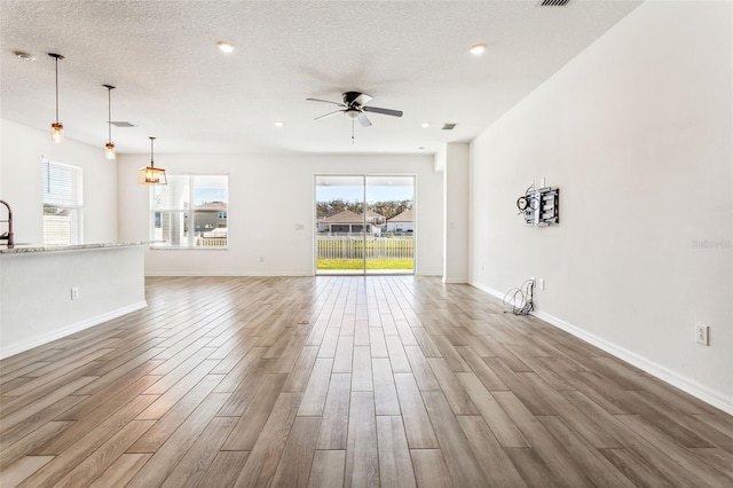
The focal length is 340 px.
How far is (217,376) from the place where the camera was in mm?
2475

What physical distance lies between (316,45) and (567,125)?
8.87 feet

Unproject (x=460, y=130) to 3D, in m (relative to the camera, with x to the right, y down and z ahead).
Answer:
(1.67, -2.02, 6.04)

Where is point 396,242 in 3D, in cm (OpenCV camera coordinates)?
(76, -4, 855)

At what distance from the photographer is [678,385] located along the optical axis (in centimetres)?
228

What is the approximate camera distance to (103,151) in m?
7.55

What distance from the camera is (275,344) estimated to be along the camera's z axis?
10.4 feet

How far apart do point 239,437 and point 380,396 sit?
851 millimetres

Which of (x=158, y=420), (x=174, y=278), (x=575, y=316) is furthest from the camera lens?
(x=174, y=278)

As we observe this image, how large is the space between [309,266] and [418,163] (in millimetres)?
3550

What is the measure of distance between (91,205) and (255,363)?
7023mm

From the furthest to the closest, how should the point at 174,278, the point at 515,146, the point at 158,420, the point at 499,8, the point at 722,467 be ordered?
the point at 174,278 → the point at 515,146 → the point at 499,8 → the point at 158,420 → the point at 722,467

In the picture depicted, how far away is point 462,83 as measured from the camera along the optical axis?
4.08 meters

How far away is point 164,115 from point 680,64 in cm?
604

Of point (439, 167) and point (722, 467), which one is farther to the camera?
point (439, 167)

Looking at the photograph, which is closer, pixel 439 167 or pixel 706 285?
pixel 706 285

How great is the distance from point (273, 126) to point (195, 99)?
1417 millimetres

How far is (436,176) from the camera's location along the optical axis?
8.08 meters

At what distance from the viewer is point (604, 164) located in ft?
10.0

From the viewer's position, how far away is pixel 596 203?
3178 millimetres

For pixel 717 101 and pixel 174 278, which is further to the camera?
pixel 174 278

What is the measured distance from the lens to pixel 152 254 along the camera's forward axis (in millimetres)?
8086

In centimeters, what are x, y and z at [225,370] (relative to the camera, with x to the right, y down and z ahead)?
(-107, 96, 258)
